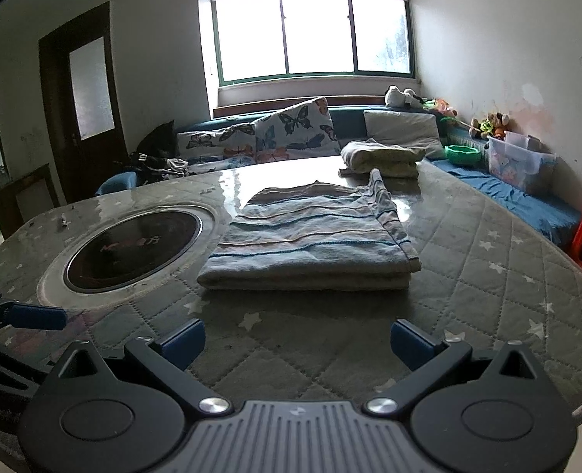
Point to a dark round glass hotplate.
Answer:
[131,244]

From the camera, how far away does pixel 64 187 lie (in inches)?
84.66

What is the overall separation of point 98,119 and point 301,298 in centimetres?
300.1

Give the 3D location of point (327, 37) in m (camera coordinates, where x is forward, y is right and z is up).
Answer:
(2.425, 0.356, 2.065)

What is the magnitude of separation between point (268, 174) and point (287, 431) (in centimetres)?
59.7

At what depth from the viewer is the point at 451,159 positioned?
1666 mm

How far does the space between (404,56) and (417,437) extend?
3.411 meters

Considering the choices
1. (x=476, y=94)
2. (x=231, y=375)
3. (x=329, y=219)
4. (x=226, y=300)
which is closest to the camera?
(x=231, y=375)

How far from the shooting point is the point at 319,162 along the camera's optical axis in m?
0.672

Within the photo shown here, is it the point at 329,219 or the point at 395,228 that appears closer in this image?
the point at 395,228

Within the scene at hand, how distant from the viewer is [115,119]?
195.7 cm

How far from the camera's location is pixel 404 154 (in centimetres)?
53.1

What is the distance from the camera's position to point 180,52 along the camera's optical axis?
1797 millimetres

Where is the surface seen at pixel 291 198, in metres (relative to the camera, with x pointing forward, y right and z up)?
(0.409, 0.000, 0.054)

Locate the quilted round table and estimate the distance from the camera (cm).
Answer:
[471,271], 25.9 cm

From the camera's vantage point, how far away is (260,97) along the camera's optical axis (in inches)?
100.71

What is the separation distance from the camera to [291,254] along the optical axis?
26.8 centimetres

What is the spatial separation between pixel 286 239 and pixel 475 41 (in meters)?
2.430

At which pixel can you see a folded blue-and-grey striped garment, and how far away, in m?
(313, 244), 0.272 m

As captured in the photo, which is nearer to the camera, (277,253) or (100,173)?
(277,253)
